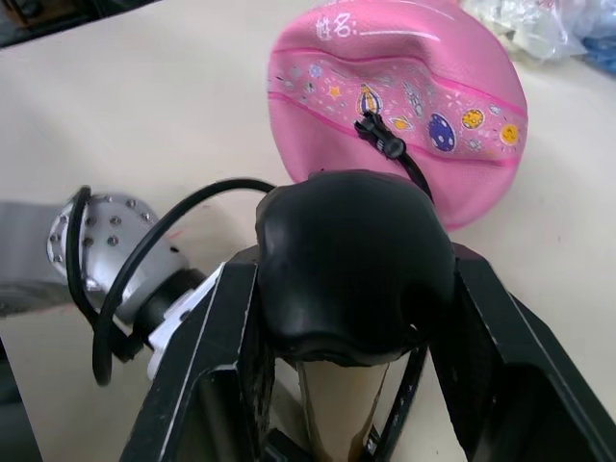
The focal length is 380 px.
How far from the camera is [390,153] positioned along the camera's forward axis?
0.248m

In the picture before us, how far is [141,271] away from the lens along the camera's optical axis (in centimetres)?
19.0

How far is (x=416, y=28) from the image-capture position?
0.223 metres

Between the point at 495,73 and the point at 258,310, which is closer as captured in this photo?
the point at 258,310

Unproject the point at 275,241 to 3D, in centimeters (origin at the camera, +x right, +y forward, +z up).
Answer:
(-0.6, 6.9, -0.2)

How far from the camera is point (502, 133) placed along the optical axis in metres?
0.220

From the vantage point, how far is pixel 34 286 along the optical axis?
0.653 feet

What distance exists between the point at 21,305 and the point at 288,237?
0.218m

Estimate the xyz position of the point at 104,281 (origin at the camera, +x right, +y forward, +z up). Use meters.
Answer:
(-0.105, 0.192, -0.027)

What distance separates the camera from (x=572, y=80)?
43.6cm

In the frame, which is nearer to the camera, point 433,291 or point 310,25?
point 433,291

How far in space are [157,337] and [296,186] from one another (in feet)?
0.460

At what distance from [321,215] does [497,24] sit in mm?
520

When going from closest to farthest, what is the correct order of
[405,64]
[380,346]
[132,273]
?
[380,346] < [132,273] < [405,64]

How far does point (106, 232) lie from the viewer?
201mm

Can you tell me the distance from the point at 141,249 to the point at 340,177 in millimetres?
130

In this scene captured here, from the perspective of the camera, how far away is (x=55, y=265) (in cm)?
19.9

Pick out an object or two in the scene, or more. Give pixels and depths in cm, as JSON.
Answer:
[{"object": "black T-handle", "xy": [353, 258], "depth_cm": 6.7}]
